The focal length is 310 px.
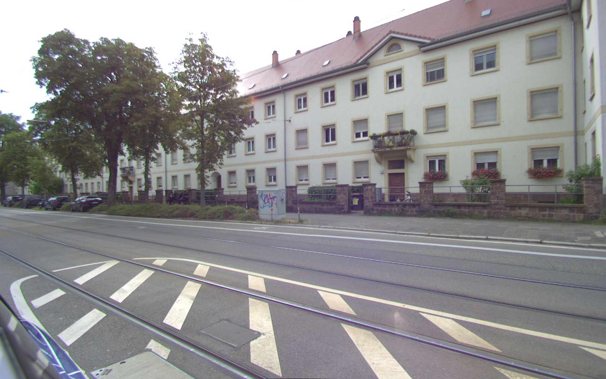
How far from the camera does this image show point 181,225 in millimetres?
14423

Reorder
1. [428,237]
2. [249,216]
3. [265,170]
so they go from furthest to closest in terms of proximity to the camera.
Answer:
[265,170], [249,216], [428,237]

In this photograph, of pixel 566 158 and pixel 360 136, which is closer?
pixel 566 158

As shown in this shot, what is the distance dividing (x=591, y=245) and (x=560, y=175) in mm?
10250

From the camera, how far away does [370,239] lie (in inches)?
353

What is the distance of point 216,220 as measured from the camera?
16.5m

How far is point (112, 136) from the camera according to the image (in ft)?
79.0

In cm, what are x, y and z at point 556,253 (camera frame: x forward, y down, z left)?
(685, 138, -561)

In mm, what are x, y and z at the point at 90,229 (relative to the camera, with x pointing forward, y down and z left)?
(13673, 1747, 9014)

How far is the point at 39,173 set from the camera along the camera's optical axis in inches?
1478

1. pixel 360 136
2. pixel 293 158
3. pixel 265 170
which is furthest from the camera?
pixel 265 170

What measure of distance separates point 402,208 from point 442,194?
6028 mm

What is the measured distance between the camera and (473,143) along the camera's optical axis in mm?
18681

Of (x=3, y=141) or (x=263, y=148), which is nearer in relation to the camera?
(x=263, y=148)

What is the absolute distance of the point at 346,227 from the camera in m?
12.5

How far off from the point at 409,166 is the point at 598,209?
35.0ft

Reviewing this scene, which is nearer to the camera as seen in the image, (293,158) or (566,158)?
(566,158)

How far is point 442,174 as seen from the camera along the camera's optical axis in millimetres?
19510

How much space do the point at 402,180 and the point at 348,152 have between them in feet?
14.9

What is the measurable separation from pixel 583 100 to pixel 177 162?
36.6m

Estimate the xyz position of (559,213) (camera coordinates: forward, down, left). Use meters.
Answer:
(11.66, 0.89, -9.67)

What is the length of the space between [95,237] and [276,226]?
662 centimetres

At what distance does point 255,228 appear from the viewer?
12.6 meters
